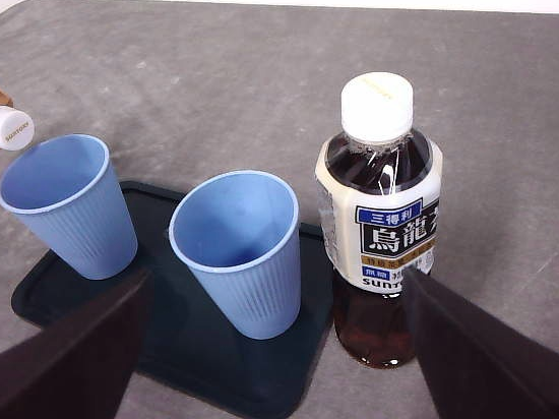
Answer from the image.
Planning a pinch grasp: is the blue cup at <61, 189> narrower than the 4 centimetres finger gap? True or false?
false
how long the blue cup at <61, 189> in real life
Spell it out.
twelve centimetres
